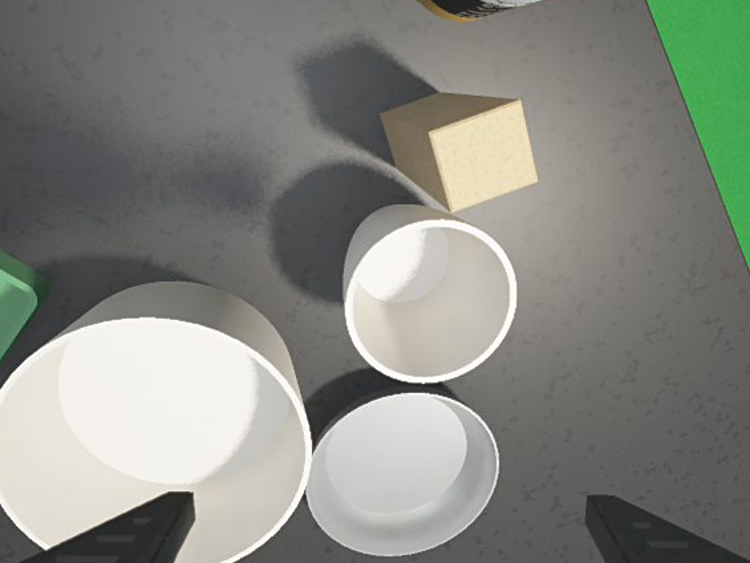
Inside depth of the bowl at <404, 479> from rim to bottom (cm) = 1.9
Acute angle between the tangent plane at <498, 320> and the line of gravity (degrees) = 3
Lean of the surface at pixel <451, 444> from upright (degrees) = 90
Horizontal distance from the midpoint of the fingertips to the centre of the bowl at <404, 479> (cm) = 10.8
